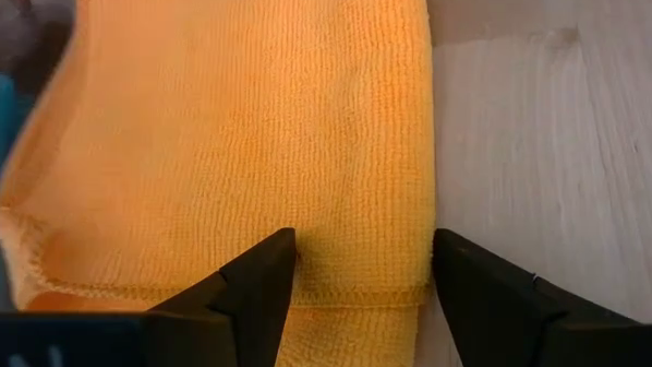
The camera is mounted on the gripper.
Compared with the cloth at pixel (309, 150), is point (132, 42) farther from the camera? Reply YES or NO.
YES
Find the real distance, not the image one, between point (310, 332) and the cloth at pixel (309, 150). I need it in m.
The direct distance between point (310, 332) and the cloth at pixel (309, 150) works out to 0.056m.
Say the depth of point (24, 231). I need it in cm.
Looking through the camera, point (24, 231) is about 12.7cm away.
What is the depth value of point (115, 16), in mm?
The estimated depth of point (115, 16) from the camera is 155mm.
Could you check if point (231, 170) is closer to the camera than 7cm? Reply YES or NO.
NO
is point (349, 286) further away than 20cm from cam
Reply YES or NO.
NO
